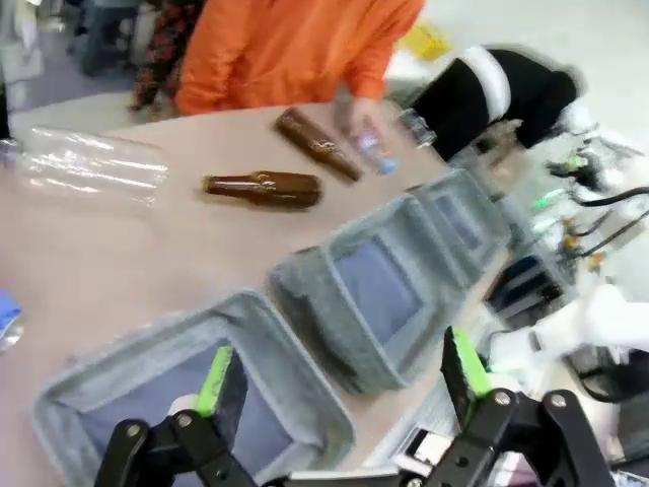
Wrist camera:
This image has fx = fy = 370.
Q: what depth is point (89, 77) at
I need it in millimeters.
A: Somewhere near 1578 millimeters.
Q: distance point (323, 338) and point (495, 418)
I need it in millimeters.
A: My estimate is 397 millimeters.
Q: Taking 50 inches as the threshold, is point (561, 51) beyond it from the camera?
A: Yes
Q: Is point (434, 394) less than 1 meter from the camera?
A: Yes
